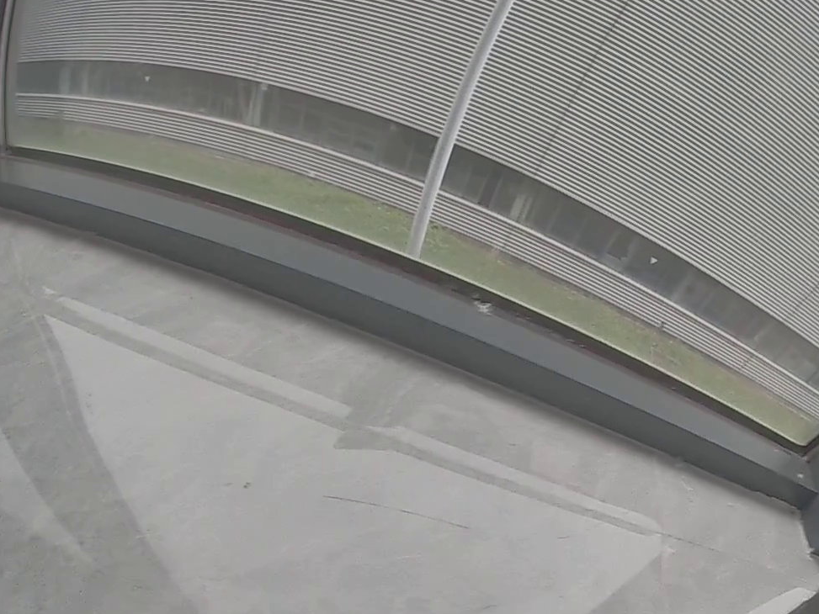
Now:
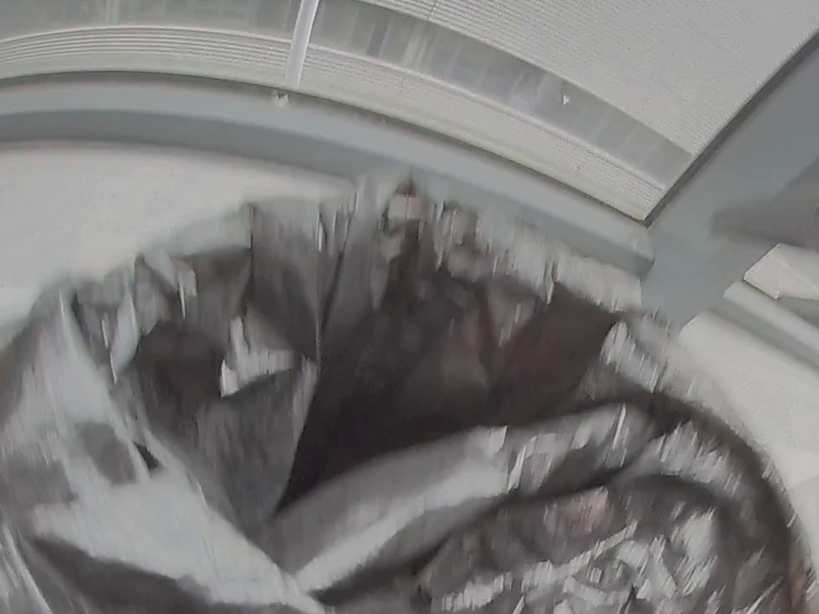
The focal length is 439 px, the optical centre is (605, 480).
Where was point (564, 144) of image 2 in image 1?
[742, 378]
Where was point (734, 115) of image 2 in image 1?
out of view
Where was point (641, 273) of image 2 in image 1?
[802, 505]
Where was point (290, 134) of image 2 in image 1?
[496, 350]
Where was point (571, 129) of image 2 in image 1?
[752, 364]
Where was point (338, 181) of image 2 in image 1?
[537, 403]
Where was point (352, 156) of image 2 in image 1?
[555, 382]
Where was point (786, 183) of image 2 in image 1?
out of view
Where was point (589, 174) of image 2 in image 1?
[760, 405]
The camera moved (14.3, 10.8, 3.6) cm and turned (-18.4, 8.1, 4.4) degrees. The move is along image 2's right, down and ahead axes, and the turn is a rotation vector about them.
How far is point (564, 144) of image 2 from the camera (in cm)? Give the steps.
In image 1: (742, 378)
Lens distortion: too large to triangulate
Depth: about 47.9 cm
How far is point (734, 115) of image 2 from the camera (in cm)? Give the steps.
In image 1: out of view, so can't triangulate
Depth: about 45.1 cm
